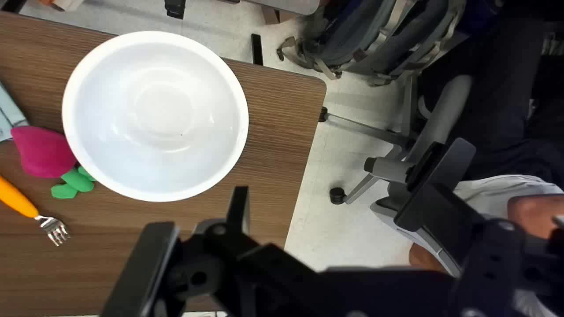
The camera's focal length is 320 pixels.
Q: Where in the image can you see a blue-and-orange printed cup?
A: No blue-and-orange printed cup in view, so I can't say.
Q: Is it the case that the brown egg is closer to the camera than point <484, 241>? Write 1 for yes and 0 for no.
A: There isn't a brown egg in this view.
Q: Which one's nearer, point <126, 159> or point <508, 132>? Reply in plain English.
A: Looks like point <126, 159>.
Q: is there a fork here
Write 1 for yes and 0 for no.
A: 1
